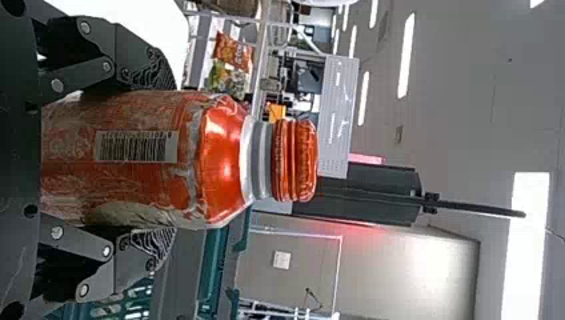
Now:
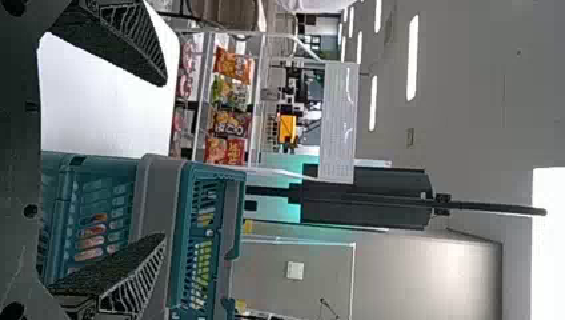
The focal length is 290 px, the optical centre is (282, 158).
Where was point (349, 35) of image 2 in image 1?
[343, 28]
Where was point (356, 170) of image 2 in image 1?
[350, 165]
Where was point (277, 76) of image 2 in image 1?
[270, 65]
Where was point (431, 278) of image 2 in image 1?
[412, 272]
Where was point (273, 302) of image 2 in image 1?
[260, 290]
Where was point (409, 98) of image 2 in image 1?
[400, 96]
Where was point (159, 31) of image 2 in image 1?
[171, 14]
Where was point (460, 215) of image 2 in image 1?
[444, 213]
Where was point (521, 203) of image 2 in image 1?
[503, 205]
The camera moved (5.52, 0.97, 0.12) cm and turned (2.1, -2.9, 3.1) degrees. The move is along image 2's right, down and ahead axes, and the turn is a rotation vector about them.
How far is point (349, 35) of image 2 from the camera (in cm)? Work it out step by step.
Same point in image 1: (343, 28)
Lens distortion: small
Corrected for the turn = (343, 28) rotated by (-2.1, 2.9, -3.1) degrees = (351, 36)
Disparity in x = 351 - 349 = 2 px, too small to triangulate
Estimated depth ~ 690.9 cm
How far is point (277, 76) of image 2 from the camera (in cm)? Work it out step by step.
Same point in image 1: (270, 65)
Lens distortion: small
Corrected for the turn = (270, 65) rotated by (-2.1, 2.9, -3.1) degrees = (280, 77)
Disparity in x = 280 - 277 = 3 px, too small to triangulate
Estimated depth ~ 728.4 cm
